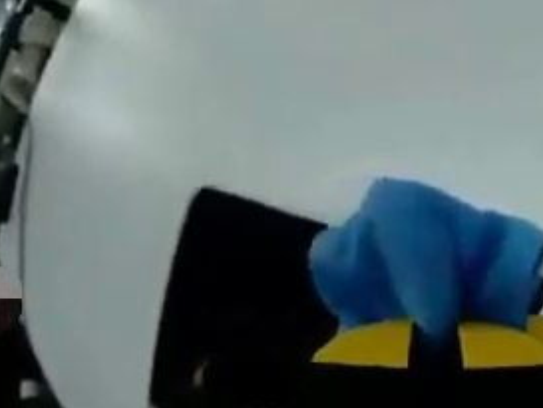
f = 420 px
### How far away does the point at x=444, y=38 sit from the point where this was shot? In centimeters, please. Roughly is fine.
It's roughly 16 centimeters from the lens.

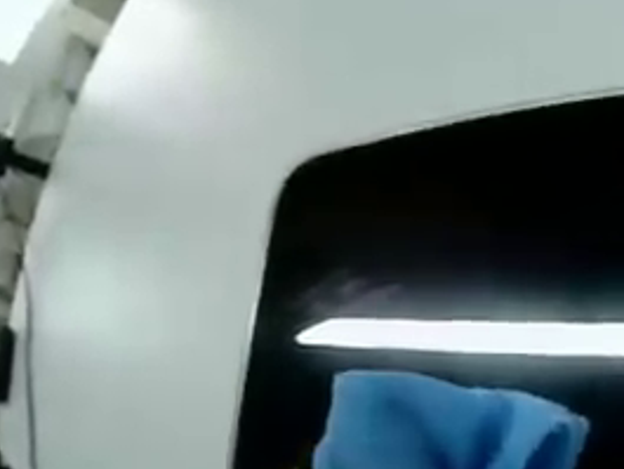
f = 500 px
### How far away does the point at x=509, y=279 sit from the point where this was shot? In centimeters, please. Roughly is fine.
It's roughly 13 centimeters from the lens.

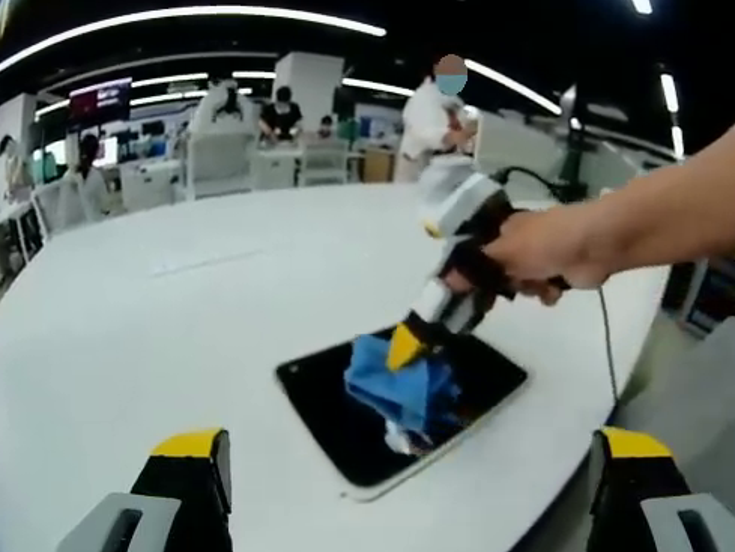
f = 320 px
### How far away does the point at x=299, y=451 sit from the point where this was shot? In centimeters, please. Roughly is fine.
It's roughly 22 centimeters from the lens.

